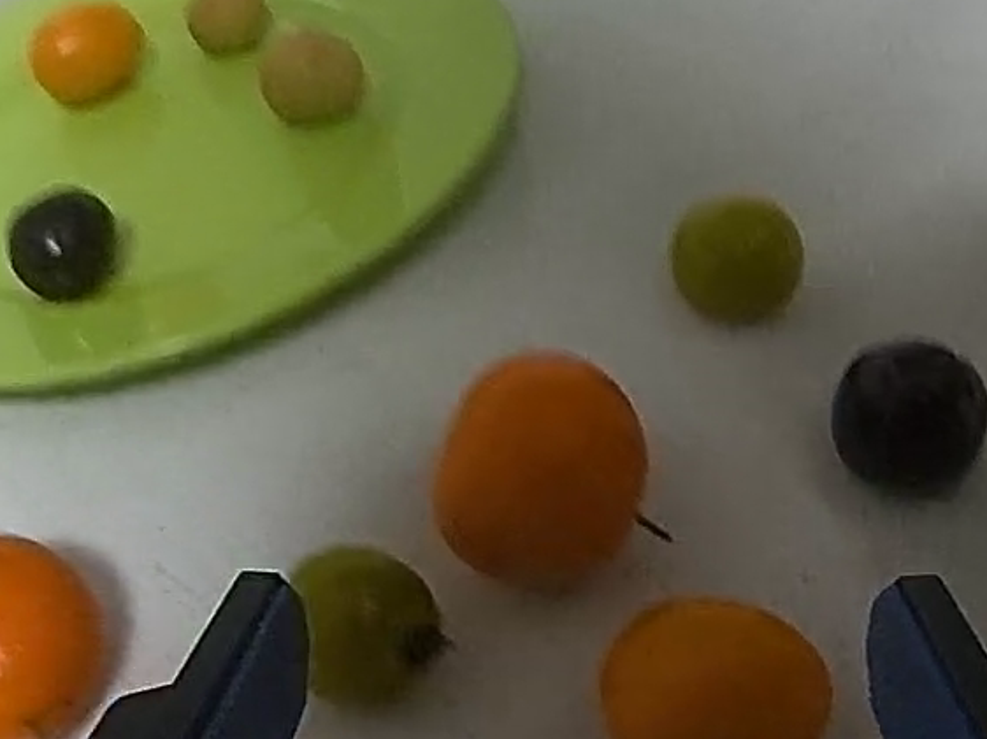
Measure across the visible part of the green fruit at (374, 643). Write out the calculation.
Actual size ≈ 2.6 cm
Edges: (357, 546), (385, 702)
Apparent size = √((385 - 357)² + (702 - 546)²) = 158 px
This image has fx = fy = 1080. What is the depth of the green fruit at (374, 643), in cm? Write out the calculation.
Depth = focal length × actual size / apparent size = 1080 × 2.6 / 158 = 17.8 cm
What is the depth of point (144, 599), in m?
0.192
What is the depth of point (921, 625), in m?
0.096
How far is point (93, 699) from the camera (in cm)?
17.5
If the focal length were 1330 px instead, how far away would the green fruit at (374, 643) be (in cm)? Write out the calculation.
Depth = focal length × actual size / apparent size = 1330 × 2.6 / 158 = 21.9 cm
